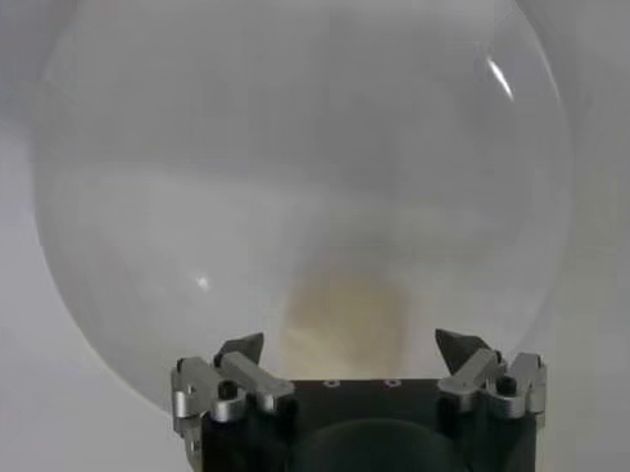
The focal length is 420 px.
How much distance separates the camera from the baozi at (349, 318)?

0.275m.

From where the camera sits, does the spot at pixel (137, 46) lie nearer than the spot at pixel (602, 316)? Answer yes or no.

Yes.

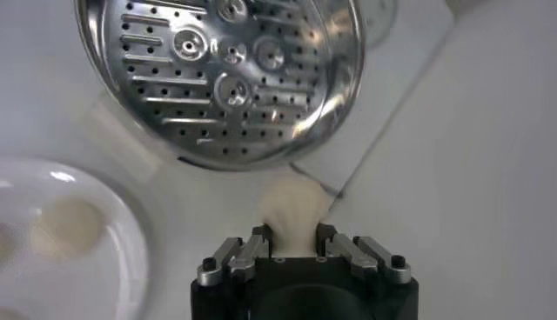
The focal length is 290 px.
How much distance separates the camera from the spot at pixel (53, 221)?

0.397m.

From where the camera sits, does the spot at pixel (70, 122) lie nearer than the spot at pixel (235, 122)? Answer yes or no.

No.

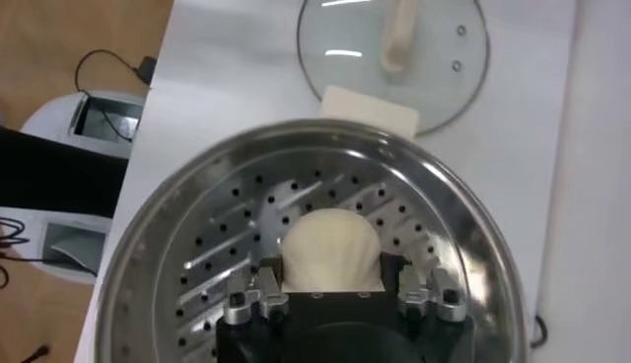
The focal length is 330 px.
How much distance separates the camera from the holed tray at (238, 238)?

0.296m.

From where the camera sits, does the spot at pixel (53, 234) lie nearer than the spot at pixel (414, 164)? Answer yes or no.

No.

